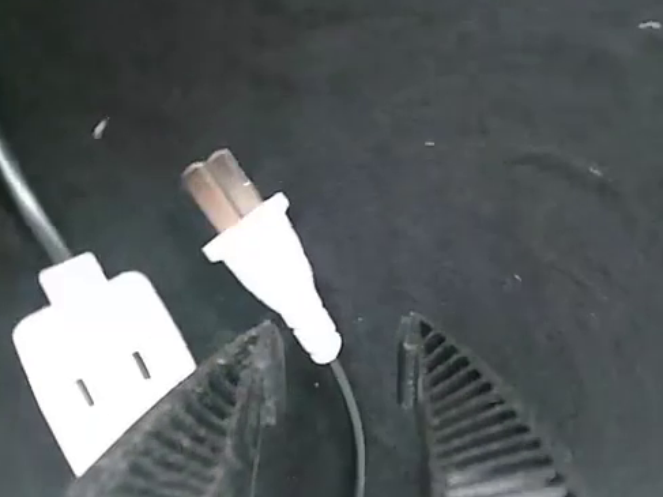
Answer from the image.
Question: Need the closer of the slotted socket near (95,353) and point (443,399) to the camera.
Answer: point (443,399)

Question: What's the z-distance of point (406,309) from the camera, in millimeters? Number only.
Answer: 159

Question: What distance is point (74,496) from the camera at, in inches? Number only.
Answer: 3.2

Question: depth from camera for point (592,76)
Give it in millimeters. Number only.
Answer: 170

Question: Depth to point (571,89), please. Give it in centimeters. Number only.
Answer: 16.8

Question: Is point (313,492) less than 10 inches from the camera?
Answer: Yes.

